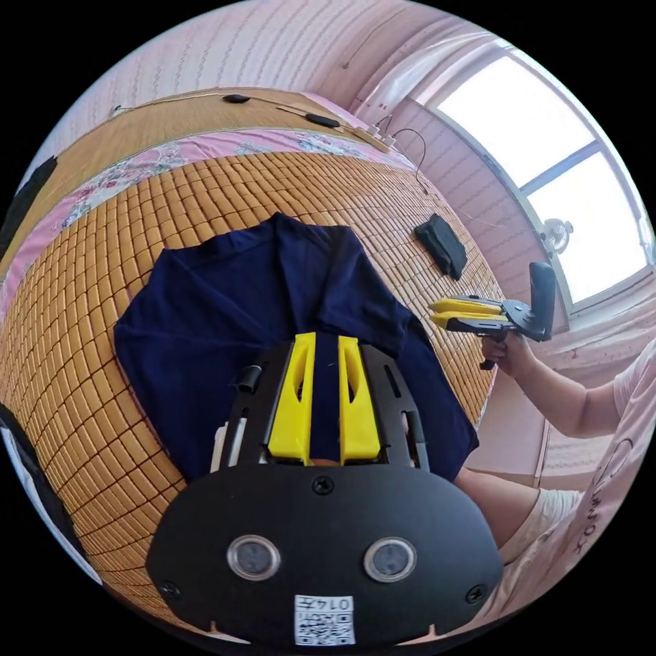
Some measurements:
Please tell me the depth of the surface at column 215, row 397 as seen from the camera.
It's about 18.8 cm away.
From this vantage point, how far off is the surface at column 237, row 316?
21.5 cm or so.
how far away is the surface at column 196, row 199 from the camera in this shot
I'd estimate 22.7 cm.
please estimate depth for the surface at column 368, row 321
30.2 cm.
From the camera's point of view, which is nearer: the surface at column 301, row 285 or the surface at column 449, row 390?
The surface at column 301, row 285 is in front.
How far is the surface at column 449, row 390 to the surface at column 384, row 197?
Roughly 53.9 cm.
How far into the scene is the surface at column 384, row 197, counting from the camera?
Roughly 46.7 cm from the viewpoint.
